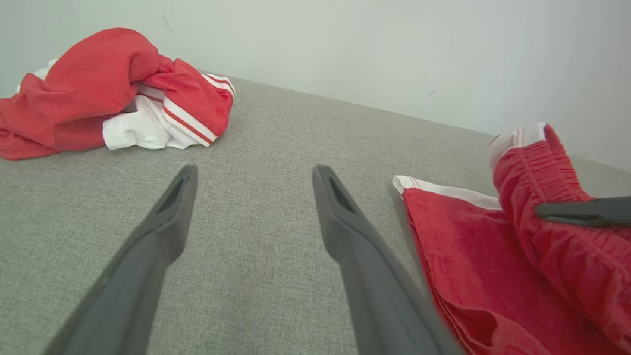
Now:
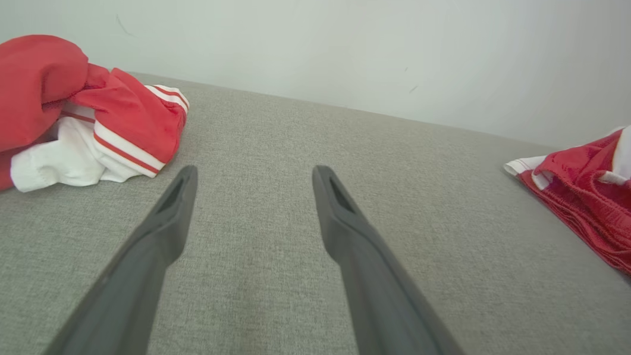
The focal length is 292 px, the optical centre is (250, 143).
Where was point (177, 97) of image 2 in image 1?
[226, 85]
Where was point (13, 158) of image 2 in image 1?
[104, 122]
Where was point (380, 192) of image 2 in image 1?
[394, 173]
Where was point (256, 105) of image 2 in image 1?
[287, 98]
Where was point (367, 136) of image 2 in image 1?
[385, 129]
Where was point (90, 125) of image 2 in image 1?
[158, 103]
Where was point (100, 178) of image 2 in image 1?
[166, 145]
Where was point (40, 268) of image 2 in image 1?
[128, 203]
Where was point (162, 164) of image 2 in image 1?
[215, 137]
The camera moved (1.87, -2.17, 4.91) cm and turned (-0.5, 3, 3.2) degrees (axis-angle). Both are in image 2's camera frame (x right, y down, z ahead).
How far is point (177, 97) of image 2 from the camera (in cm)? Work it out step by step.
Match in image 1: (226, 85)
Lens distortion: small
Corrected for the turn = (226, 85) rotated by (0.5, -3, -3.2) degrees = (207, 84)
Parallax in x = 207 - 177 = 30 px
Pixels from centre = 207 - 250 = -43 px
Depth = (focal length · move right - pixels from centre · move ahead) / parallax = (292 · 1.87 - (-43) · 4.91) / 30 = (546.04 - (-211.13)) / 30 = 757.17 / 30 = 25.2 cm
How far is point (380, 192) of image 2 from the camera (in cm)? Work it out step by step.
Match in image 1: (394, 173)
Lens distortion: small
Corrected for the turn = (394, 173) rotated by (0.5, -3, -3.2) degrees = (377, 162)
Parallax in y = 162 - 192 = -30 px
Pixels from centre = 162 - 143 = 19 px
Depth = (focal length · move down - pixels from centre · move ahead) / parallax = (292 · (-2.17) - 19 · 4.91) / (-30) = (-633.64 - 93.29) / (-30) = -726.93 / (-30) = 24.2 cm
